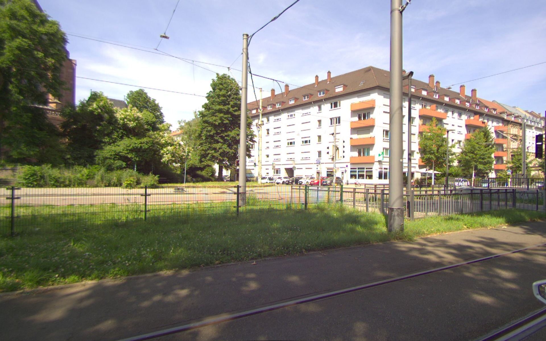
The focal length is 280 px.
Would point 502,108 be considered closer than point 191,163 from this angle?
No

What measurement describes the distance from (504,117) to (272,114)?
56532mm

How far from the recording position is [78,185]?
84.5ft

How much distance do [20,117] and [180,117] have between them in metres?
31.3

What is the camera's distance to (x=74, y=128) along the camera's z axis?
32.8 meters

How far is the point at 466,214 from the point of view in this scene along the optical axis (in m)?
9.21

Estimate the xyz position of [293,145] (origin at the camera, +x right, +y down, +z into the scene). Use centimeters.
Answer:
(376, -543, 5836)

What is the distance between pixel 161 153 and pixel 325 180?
24.6m

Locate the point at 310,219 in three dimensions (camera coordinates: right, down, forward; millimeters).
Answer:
(1033, 1292, 8083)

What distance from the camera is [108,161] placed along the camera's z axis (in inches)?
1168

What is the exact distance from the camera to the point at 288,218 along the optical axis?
326 inches

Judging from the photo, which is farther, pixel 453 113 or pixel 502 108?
pixel 502 108

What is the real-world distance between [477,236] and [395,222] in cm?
218

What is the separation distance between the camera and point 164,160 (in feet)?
102

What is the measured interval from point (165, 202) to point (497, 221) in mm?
13670

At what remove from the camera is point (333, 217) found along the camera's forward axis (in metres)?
8.34

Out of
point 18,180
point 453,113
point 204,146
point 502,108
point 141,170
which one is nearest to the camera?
point 18,180

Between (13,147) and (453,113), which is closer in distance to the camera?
(13,147)

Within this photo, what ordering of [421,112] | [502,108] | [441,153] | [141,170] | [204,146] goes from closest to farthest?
[141,170], [441,153], [204,146], [421,112], [502,108]

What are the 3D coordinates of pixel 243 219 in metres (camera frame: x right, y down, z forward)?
(-0.95, 1.34, 8.36)

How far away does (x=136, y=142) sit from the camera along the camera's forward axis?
28.8m

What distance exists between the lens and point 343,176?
49227 mm

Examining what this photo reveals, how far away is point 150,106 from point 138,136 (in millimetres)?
41190
